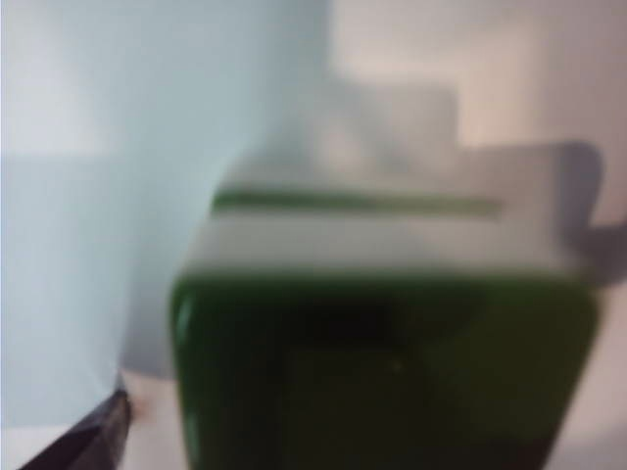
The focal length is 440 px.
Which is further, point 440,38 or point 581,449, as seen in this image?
point 581,449

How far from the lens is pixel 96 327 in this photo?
0.09 metres

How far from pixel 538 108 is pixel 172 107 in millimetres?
63

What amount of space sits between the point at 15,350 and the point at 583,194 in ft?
0.39

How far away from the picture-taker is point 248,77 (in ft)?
0.24

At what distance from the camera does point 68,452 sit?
0.253 feet

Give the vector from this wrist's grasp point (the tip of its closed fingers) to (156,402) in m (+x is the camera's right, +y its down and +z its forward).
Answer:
(-0.029, 0.001, 0.009)

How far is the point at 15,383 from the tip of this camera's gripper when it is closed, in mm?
58

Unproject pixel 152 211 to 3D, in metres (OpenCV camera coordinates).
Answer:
(-0.031, -0.004, 0.081)

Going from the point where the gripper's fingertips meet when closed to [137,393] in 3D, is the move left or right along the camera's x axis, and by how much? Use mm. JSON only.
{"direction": "left", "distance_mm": 33}

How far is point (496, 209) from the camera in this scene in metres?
0.09

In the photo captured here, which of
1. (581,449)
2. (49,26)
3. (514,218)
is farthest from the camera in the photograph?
(581,449)

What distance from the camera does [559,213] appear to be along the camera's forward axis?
89mm

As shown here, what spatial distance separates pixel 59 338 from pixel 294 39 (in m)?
0.08

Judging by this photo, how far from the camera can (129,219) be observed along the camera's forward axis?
8.2 centimetres

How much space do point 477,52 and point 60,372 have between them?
0.10 meters

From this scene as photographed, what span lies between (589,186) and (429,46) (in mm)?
43

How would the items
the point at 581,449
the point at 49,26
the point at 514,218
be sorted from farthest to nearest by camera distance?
the point at 581,449 > the point at 514,218 > the point at 49,26

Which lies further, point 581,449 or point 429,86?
point 581,449

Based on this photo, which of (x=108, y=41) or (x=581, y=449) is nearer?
(x=108, y=41)

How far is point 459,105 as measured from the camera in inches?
3.05

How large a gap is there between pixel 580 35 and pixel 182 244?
0.08m

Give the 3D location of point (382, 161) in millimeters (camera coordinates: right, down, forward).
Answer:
(11, -14, 81)

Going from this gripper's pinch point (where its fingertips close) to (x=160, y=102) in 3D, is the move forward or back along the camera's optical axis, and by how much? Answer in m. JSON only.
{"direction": "back", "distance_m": 0.022}

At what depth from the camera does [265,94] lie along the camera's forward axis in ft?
0.24

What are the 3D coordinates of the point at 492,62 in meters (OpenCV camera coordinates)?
(0.028, -0.029, 0.075)

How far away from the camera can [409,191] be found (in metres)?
0.09
